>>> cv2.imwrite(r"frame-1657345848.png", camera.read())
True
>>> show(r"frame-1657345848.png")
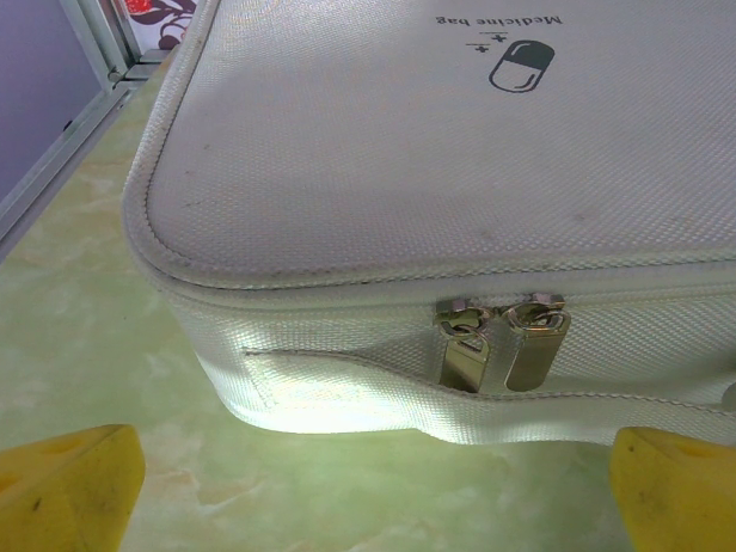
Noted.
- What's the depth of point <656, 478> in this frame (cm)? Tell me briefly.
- Maybe 8.0cm.
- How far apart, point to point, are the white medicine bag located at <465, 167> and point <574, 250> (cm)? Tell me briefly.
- It's about 3.5cm.
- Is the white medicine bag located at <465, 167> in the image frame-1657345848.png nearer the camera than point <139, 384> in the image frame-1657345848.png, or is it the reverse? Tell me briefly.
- The closer one is the white medicine bag located at <465, 167> in the image frame-1657345848.png.
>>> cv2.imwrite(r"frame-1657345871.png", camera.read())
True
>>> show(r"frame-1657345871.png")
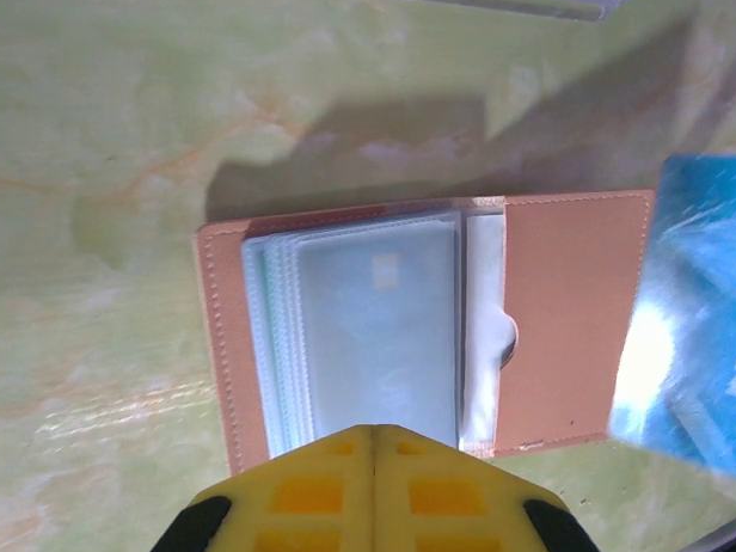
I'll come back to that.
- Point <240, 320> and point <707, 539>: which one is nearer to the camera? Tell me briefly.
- That would be point <240, 320>.
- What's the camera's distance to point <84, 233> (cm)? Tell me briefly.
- Approximately 12.1cm.
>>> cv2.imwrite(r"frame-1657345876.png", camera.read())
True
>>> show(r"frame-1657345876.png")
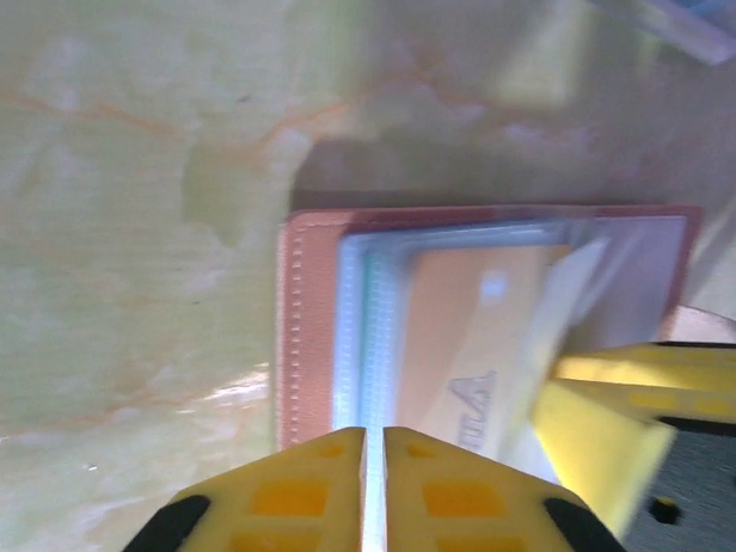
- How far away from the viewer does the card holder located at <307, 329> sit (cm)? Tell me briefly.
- The camera is 11.2cm from the card holder located at <307, 329>.
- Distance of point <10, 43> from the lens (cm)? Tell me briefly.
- It's about 7.2cm away.
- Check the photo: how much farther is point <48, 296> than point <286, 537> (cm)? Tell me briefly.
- That's about 2.7cm.
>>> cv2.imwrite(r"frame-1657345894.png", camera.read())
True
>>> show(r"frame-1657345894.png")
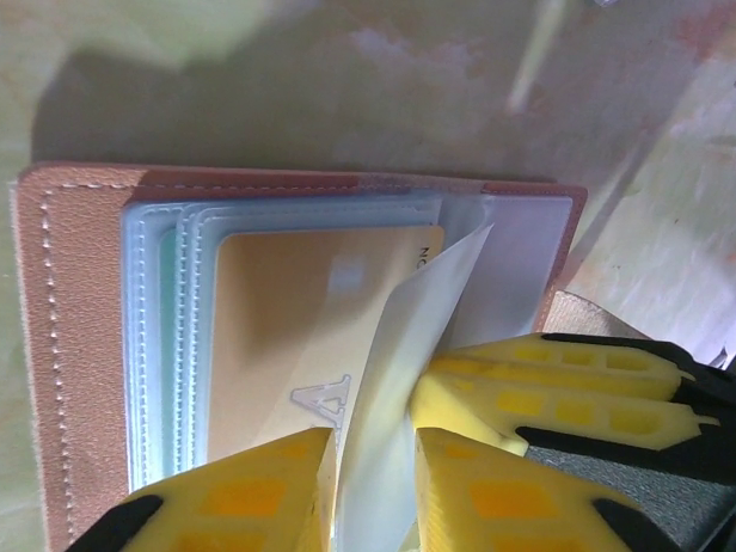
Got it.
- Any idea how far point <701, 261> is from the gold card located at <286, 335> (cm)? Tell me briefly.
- About 34.2cm.
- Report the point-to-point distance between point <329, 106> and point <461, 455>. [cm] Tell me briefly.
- I'd say 6.9cm.
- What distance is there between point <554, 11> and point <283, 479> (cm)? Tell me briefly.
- 13.2cm
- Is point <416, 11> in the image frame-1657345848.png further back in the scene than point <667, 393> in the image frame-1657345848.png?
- yes
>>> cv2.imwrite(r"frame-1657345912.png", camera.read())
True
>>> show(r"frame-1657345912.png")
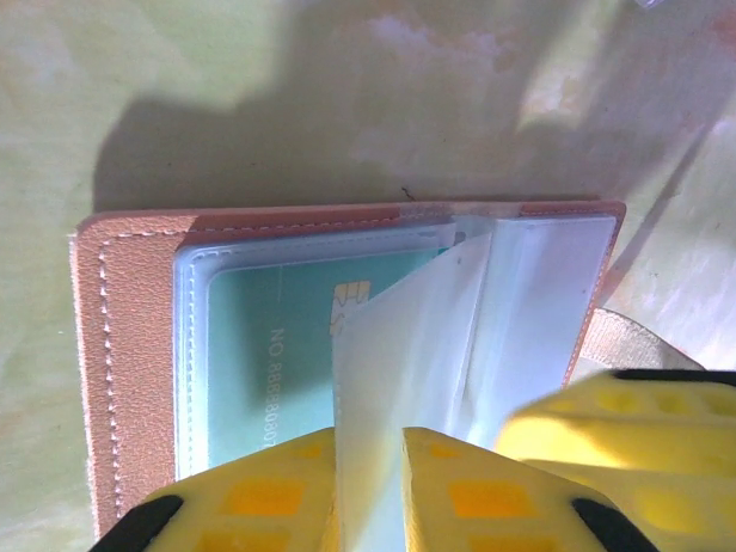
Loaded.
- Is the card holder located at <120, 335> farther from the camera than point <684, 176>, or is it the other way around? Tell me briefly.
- Point <684, 176>, by depth.
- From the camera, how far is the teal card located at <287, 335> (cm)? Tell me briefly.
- I'd say 8.8cm.
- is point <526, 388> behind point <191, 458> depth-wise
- yes
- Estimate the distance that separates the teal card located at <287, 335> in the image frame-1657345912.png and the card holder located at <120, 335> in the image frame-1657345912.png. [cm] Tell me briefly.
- 2.8cm or so.
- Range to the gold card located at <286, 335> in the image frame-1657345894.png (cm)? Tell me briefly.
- 9.3cm from the camera.
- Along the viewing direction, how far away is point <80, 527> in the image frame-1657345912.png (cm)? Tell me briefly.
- It's about 8.6cm away.
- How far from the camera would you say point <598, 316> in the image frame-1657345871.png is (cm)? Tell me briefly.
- Roughly 17.8cm.
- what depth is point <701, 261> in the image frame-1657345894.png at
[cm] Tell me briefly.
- Point <701, 261> in the image frame-1657345894.png sits about 32.6cm away.
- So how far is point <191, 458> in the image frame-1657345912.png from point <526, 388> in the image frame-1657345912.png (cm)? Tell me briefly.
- Looks like 10.9cm.
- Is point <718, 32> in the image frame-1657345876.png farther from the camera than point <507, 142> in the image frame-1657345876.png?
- yes
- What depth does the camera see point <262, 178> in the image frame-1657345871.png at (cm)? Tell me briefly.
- Somewhere near 13.6cm.
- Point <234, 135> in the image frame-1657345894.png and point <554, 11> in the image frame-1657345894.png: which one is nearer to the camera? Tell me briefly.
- It looks like point <234, 135> in the image frame-1657345894.png is nearer.
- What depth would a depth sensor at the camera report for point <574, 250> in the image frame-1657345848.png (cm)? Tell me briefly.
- About 10.0cm.
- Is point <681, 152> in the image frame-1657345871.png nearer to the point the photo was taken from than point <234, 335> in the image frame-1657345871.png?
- no
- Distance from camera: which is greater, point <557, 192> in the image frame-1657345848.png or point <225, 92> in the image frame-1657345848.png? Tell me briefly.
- I'd go with point <225, 92> in the image frame-1657345848.png.
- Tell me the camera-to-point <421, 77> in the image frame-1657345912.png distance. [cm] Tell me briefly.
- Around 9.4cm.
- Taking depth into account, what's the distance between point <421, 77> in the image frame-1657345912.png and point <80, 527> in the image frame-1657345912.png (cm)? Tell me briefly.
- About 10.8cm.
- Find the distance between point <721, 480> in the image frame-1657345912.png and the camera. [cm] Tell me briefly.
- Around 8.8cm.
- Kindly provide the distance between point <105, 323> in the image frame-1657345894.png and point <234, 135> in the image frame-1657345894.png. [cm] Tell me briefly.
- approx 3.9cm
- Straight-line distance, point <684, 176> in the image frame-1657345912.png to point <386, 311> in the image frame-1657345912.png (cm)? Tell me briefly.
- ~16.8cm
